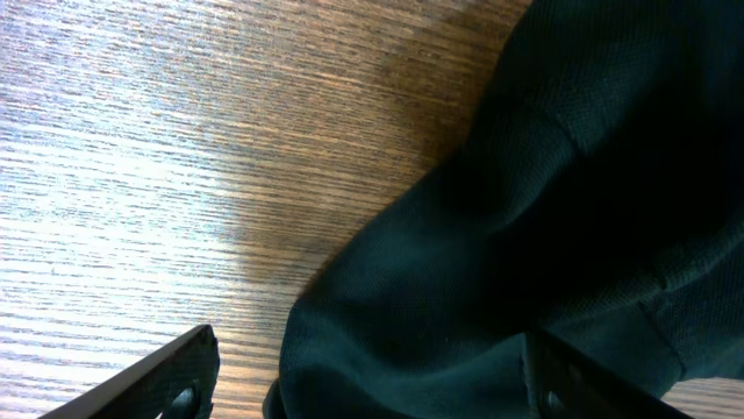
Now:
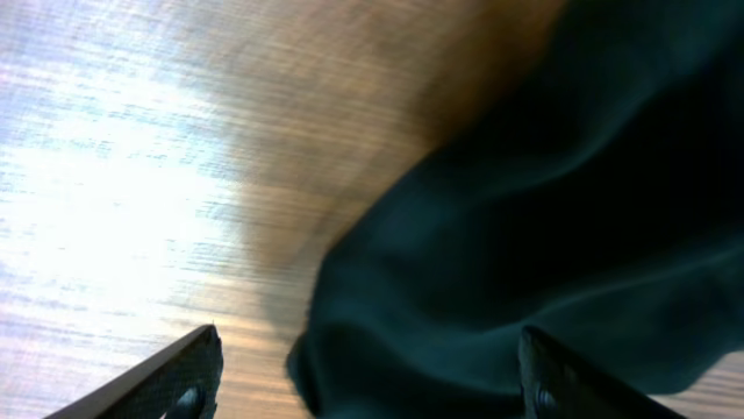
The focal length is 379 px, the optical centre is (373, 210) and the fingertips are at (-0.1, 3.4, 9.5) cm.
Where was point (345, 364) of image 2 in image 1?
[321, 406]
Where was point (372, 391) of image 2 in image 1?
out of view
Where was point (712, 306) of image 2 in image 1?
[655, 339]
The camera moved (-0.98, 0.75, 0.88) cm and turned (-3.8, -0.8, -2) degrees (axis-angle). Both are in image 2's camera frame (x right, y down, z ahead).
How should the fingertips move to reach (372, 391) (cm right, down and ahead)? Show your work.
Same point in image 1: out of view, so can't triangulate
Depth ≈ 12.8 cm
Right of the camera = (x - centre x) · depth / focal length = (372 - 373) · 12.8 / 379 = 0.0 cm
Down from the camera = (y - centre y) · depth / focal length = (391 - 210) · 12.8 / 379 = 6.1 cm
Offset = (right, down, depth) - fingertips = (0.0, 6.1, 12.8) - (-0.1, 3.4, 9.5) = (0.1, 2.7, 3.3) cm
If I closed now, would that point be between the fingertips? no
